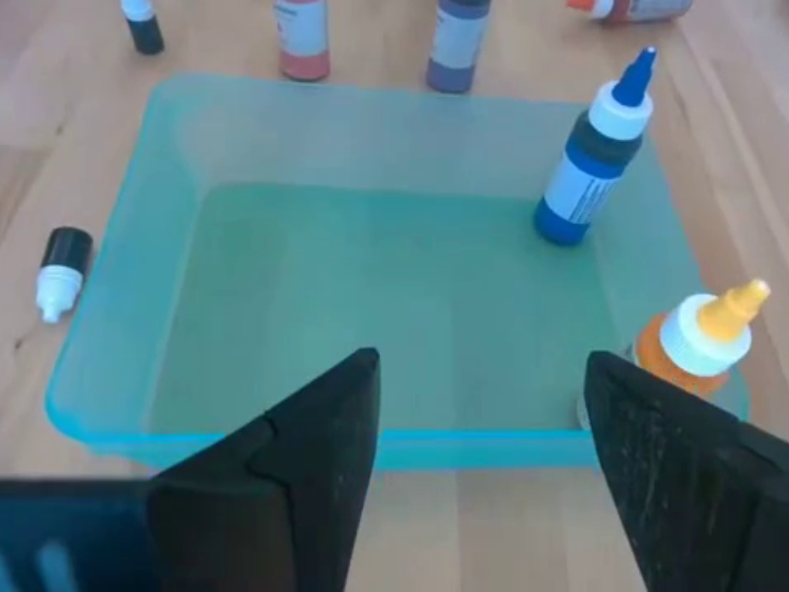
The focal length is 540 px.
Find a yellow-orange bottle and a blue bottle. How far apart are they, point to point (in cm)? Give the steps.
Yellow-orange bottle: pixel (689, 346), depth ~ 19.2 cm
Blue bottle: pixel (605, 138), depth ~ 26.2 cm
Gap in the image plane ~ 9.5 cm
Depth gap = 26.2 - 19.2 = 7.0 cm
Total distance = sqrt(gap in the image plane**2 + depth gap**2) = sqrt(9.5**2 + 7.0**2) = 11.8 cm
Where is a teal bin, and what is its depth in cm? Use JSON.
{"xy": [321, 232], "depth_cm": 30.6}
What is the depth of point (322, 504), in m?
0.069
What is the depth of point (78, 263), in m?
0.261
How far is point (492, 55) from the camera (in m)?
0.423
